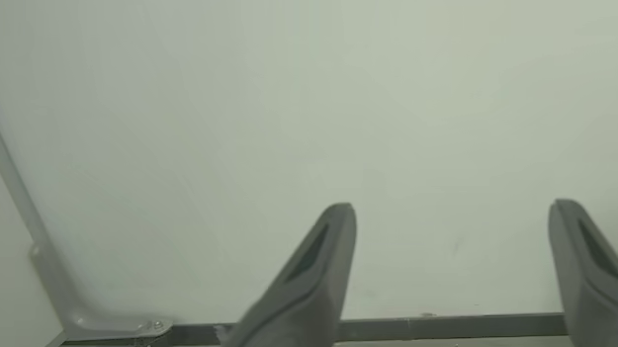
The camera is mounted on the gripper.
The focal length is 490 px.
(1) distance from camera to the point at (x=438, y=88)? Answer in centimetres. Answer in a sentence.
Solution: The point at (x=438, y=88) appears at a camera distance of 70.3 centimetres.
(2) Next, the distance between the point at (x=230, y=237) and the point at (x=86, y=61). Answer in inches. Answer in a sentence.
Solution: In the real scene, the point at (x=230, y=237) and the point at (x=86, y=61) are separated by 14.0 inches, point to point.
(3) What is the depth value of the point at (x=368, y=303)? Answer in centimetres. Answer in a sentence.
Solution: Along the camera's viewing axis, the point at (x=368, y=303) is 88.3 centimetres out.
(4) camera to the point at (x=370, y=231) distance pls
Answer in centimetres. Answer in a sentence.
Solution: In camera coordinates, the point at (x=370, y=231) has a depth of 81.6 centimetres.
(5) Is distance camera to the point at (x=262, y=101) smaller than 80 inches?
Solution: yes
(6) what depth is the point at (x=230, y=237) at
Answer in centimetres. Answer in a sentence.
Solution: The distance from the camera to the point at (x=230, y=237) is 92.9 centimetres.
